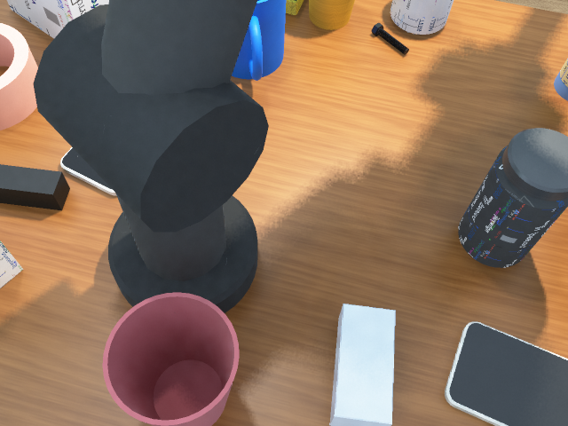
- which is deeper the bolt seen at column 389, row 38 or the cup seen at column 172, row 360
A: the cup B: the bolt
- B
- the depth at the box seen at column 364, row 367?
A: 25.2cm B: 43.5cm
- B
- I'm trying to tell which is farther from the camera, point column 126, row 82 or point column 466, row 402.
A: point column 466, row 402 B: point column 126, row 82
- A
- What's the length of the vector from the jar seen at column 517, row 199 to the box seen at column 364, row 367?
A: 3.9cm B: 8.1cm C: 1.9cm D: 16.6cm
- D
- Guess how far the jar seen at column 517, row 199 is from the lens.
A: 13.7cm B: 29.4cm C: 20.1cm D: 43.0cm
- D
- Quick check: how far is point column 126, row 82 from point column 466, row 402?
A: 61.0cm B: 110.1cm C: 33.8cm
- C
